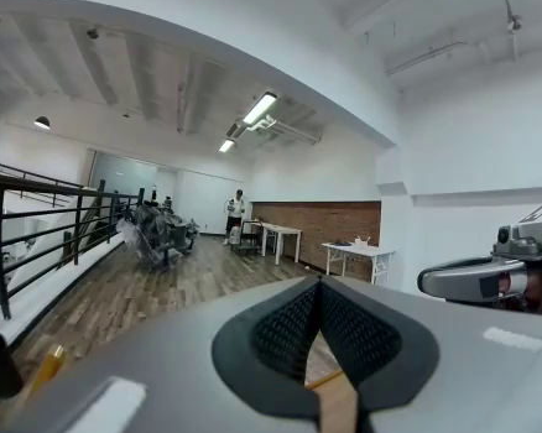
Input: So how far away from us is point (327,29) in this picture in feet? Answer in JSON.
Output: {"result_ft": 4.2}
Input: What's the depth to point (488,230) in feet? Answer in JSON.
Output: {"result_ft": 3.8}
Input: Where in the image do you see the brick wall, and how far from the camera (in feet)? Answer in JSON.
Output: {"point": [314, 217], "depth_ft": 12.5}
